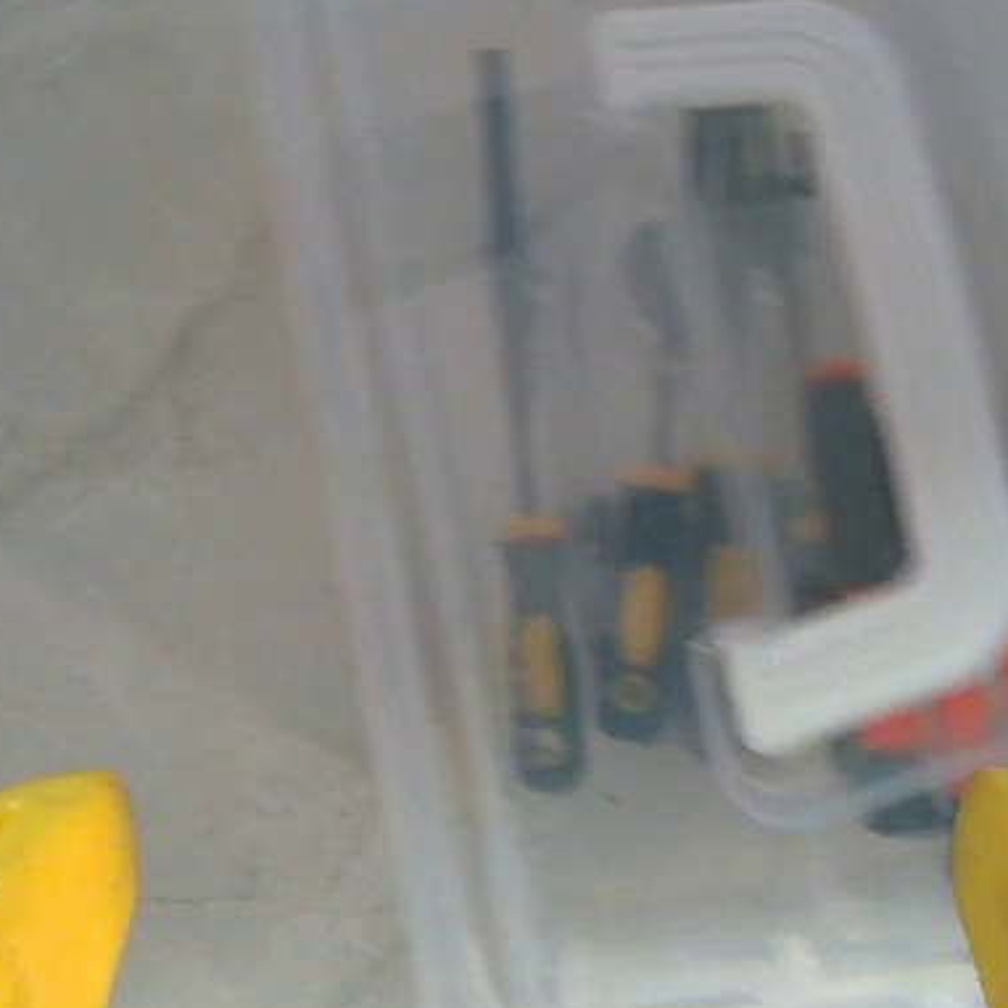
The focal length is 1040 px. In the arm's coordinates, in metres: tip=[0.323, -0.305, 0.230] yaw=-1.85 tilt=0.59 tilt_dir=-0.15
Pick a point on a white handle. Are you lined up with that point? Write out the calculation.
White handle: pixel (895, 381)
Going straight down, the gripper lands at: (601, 652)
Error right in the picture ≈ 0.055 m
Error up in the picture ≈ 0.055 m
Picture right, in the arm's axes = (cos(yaw), sin(yaw)) = (cos(-1.85), sin(-1.85)) = (-0.276, -0.961)
Picture up, in the arm's axes = (-sin(yaw), cos(yaw)) = (0.961, -0.276)
Move = error right * picture right + error up * picture up = 0.055 * (-0.276, -0.961) + 0.055 * (0.961, -0.276) = (0.038, -0.068) m
New position = tip + move = (0.323, -0.305) + (0.038, -0.068) = (0.361, -0.373) m
Length of the move = sqrt(0.038^2 + (-0.068)^2) = 0.078 m
Lined up (within 0.02 m)? 0.078 >= 0.02, so no
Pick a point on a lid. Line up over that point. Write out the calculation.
Lid: pixel (368, 460)
Going straight down, the gripper lands at: (601, 652)
Error right in the picture ≈ -0.069 m
Error up in the picture ≈ 0.057 m
Picture right, in the arm's axes = (cos(yaw), sin(yaw)) = (cos(-1.85), sin(-1.85)) = (-0.276, -0.961)
Picture up, in the arm's axes = (-sin(yaw), cos(yaw)) = (0.961, -0.276)
Move = error right * picture right + error up * picture up = -0.069 * (-0.276, -0.961) + 0.057 * (0.961, -0.276) = (0.074, 0.051) m
New position = tip + move = (0.323, -0.305) + (0.074, 0.051) = (0.397, -0.254) m
Length of the move = sqrt(0.074^2 + 0.051^2) = 0.090 m
Already lined up (within 0.02 m)? 0.090 >= 0.02, so no
